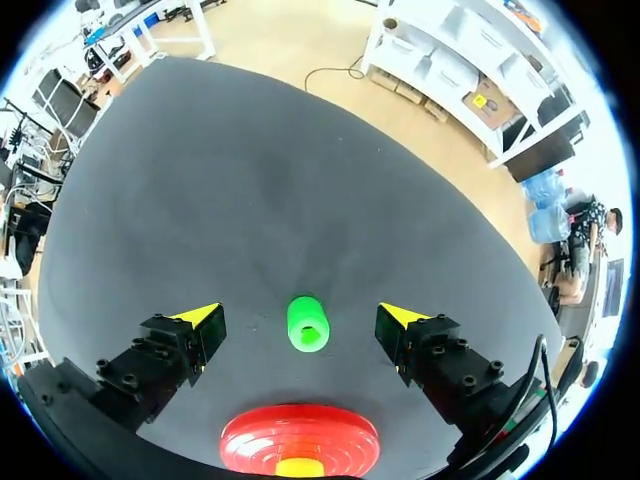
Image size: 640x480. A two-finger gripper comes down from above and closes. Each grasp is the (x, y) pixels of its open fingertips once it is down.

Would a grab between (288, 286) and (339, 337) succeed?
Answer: Yes

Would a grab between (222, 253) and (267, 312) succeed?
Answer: No

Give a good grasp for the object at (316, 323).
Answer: [[274, 321], [340, 314]]

